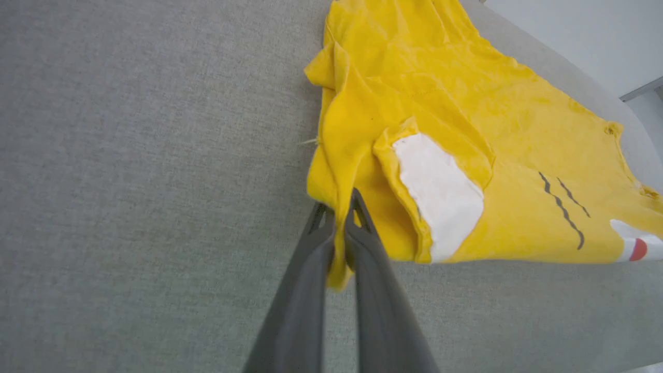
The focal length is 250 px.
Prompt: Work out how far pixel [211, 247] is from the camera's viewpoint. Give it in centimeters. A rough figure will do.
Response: 14 cm

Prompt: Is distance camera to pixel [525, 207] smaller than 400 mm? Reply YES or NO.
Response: YES

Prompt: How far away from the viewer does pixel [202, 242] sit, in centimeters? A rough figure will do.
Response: 14 cm

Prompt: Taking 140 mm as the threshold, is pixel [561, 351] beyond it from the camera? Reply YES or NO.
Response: YES

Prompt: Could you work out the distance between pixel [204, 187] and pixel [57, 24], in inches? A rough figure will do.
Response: 5 in

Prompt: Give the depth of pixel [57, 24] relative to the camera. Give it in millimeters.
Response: 141 mm

